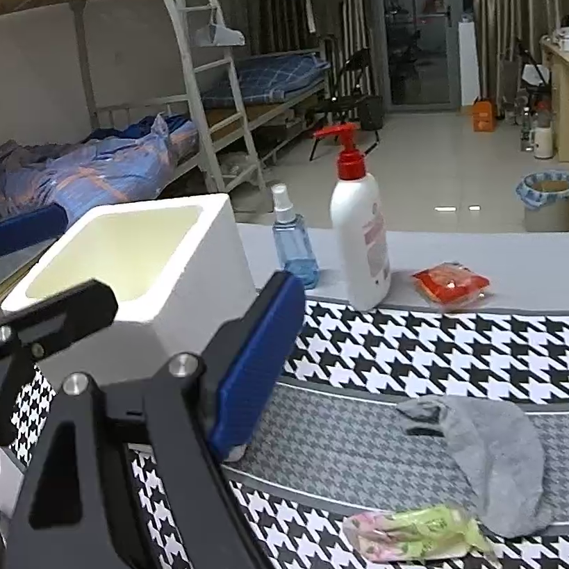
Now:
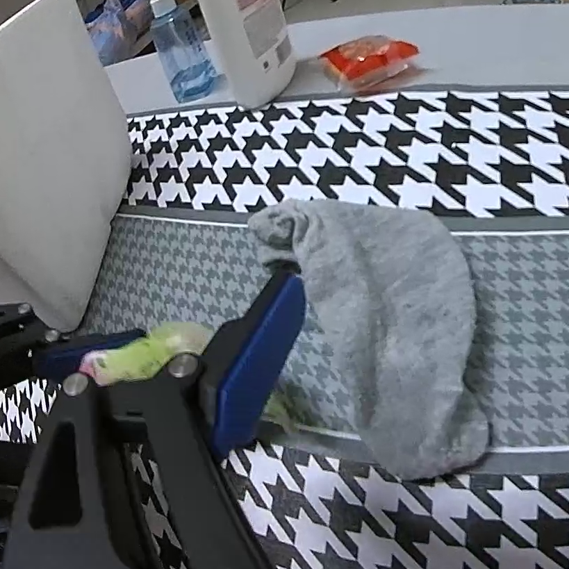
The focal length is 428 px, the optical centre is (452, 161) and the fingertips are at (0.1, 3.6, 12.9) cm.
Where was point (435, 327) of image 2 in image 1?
[519, 464]
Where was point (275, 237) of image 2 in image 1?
[421, 416]
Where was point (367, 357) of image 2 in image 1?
[484, 481]
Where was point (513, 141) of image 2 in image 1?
[556, 354]
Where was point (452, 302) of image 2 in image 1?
[531, 452]
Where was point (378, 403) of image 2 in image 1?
[489, 504]
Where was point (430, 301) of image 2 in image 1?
[516, 452]
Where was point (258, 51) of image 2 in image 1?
[373, 273]
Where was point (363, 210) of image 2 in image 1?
[474, 401]
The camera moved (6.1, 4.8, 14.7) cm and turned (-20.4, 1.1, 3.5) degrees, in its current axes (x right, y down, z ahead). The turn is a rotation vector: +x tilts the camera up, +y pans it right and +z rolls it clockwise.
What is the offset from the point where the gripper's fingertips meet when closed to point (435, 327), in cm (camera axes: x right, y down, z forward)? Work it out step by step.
Same point in image 1: (519, 464)
Lens distortion: too large to triangulate
Depth ≈ 16.3 cm
Right of the camera ≈ -0.7 cm
Down from the camera ≈ 6.7 cm
Offset = (right, down, depth) - fingertips = (-0.7, 6.7, 16.3) - (0.1, 3.6, 12.9) = (-0.8, 3.1, 3.4) cm
Between the fingers? no
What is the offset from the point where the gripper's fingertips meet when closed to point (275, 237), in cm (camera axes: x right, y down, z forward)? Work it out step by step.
Same point in image 1: (421, 416)
Lens distortion: too large to triangulate
Depth ≈ 18.3 cm
Right of the camera ≈ -8.2 cm
Down from the camera ≈ 3.5 cm
Offset = (right, down, depth) - fingertips = (-8.2, 3.5, 18.3) - (0.1, 3.6, 12.9) = (-8.3, -0.1, 5.4) cm
Between the fingers? no
